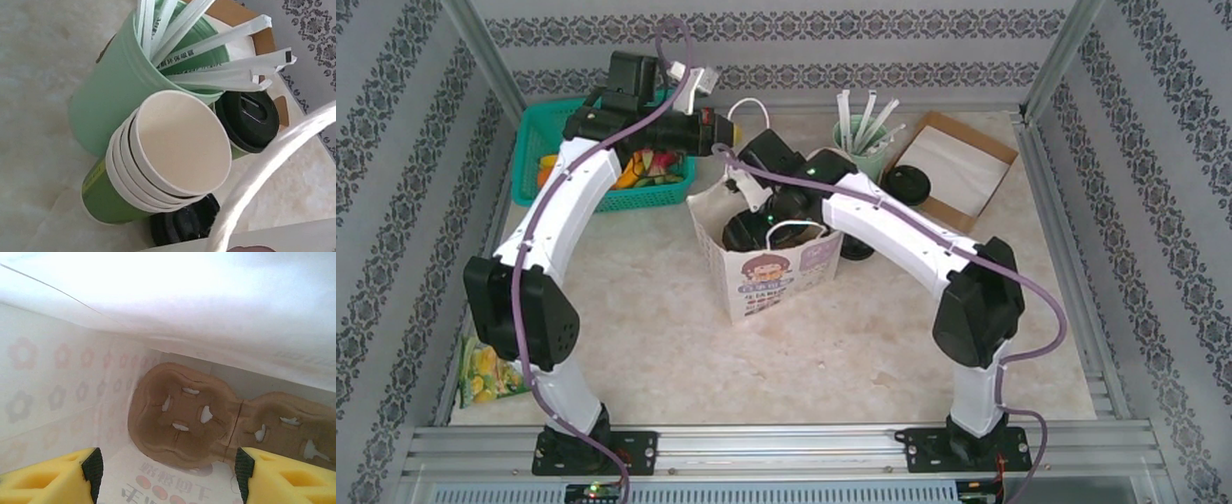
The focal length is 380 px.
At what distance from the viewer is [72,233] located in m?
0.371

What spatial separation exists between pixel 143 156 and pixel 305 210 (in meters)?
0.410

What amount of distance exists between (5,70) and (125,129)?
19.1 cm

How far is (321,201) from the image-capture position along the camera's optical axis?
0.611 metres

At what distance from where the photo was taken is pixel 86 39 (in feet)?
1.612

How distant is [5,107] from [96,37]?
15.8cm

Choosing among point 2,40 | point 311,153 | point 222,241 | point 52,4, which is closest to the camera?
point 222,241

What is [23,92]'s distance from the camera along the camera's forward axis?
41.2 cm

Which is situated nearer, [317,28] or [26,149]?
[26,149]

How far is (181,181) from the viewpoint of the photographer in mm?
346

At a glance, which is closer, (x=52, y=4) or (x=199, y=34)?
(x=199, y=34)

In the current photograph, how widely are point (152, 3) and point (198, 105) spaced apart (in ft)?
0.302

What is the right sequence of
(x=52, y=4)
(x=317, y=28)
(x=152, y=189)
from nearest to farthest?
1. (x=152, y=189)
2. (x=52, y=4)
3. (x=317, y=28)

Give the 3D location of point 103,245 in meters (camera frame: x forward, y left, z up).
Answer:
(0.382, 0.066, -0.122)

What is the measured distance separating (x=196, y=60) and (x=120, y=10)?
206 millimetres

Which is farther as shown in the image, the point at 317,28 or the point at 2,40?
the point at 317,28

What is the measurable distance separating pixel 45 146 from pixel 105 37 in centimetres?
18.1

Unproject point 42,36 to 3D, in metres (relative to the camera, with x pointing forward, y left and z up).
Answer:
(0.457, 0.143, 0.101)

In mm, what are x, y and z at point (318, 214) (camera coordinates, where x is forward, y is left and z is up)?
(592, -250, -147)

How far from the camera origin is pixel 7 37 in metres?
0.433

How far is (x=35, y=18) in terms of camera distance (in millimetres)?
463

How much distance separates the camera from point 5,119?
0.390m

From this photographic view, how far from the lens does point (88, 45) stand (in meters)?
0.489
